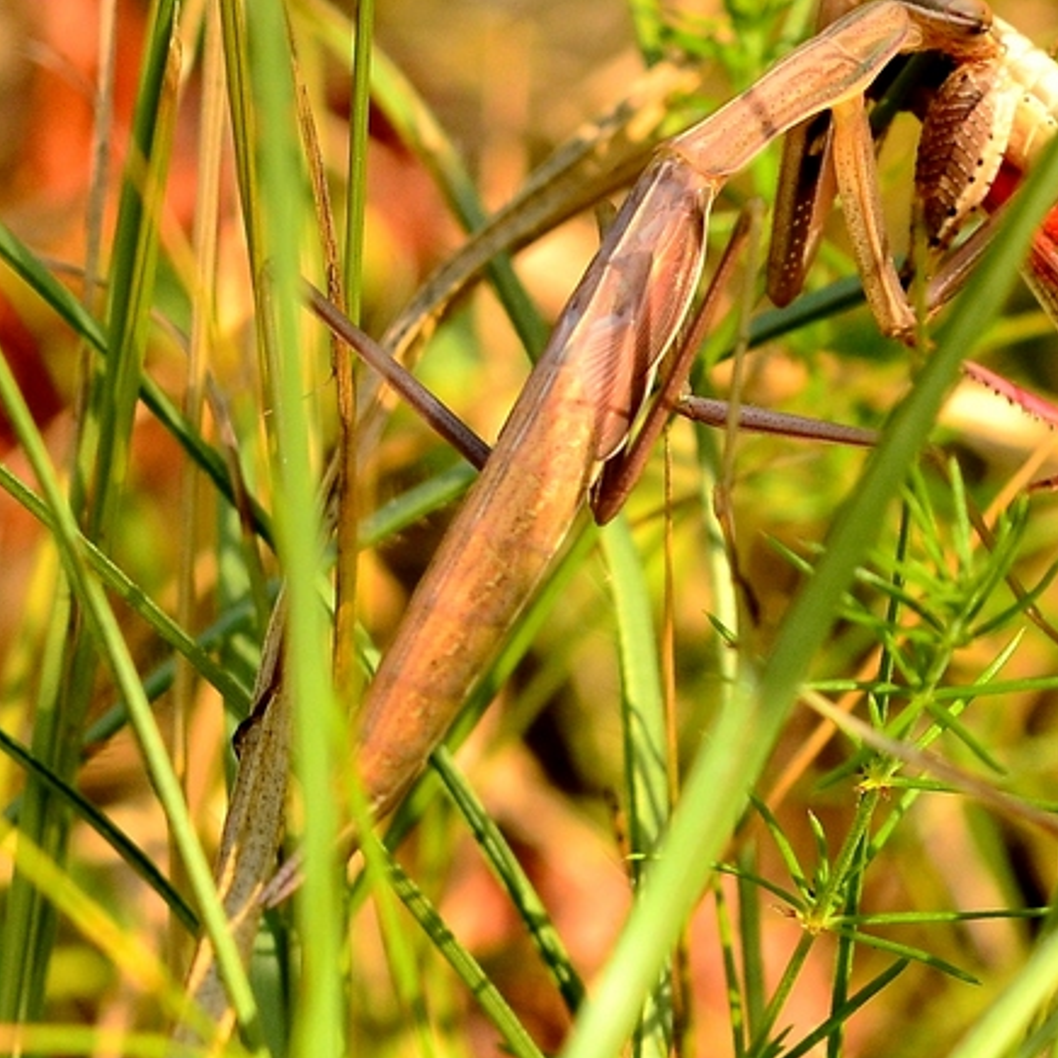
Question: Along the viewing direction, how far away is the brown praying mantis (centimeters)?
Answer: Roughly 14.9 cm.

